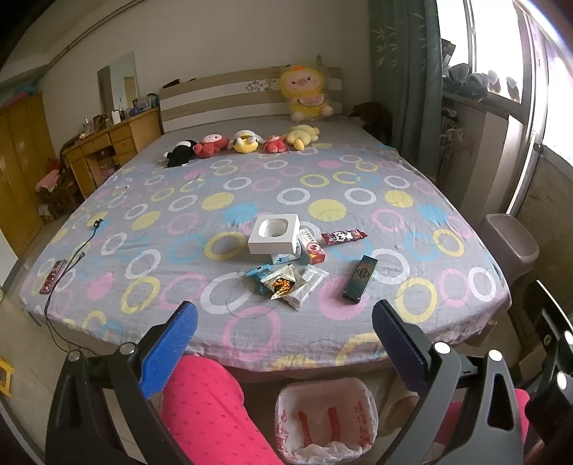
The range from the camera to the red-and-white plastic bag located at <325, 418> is 510 millimetres.
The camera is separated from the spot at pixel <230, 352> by 334 millimetres.
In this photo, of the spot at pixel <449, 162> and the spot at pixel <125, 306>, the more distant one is the spot at pixel <449, 162>.
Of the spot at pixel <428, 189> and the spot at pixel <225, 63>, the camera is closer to the spot at pixel <428, 189>.
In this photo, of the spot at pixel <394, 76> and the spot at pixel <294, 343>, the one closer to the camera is the spot at pixel <294, 343>.
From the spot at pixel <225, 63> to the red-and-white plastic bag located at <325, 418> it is 2544 millimetres.
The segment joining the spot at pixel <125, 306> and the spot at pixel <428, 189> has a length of 1025 millimetres.
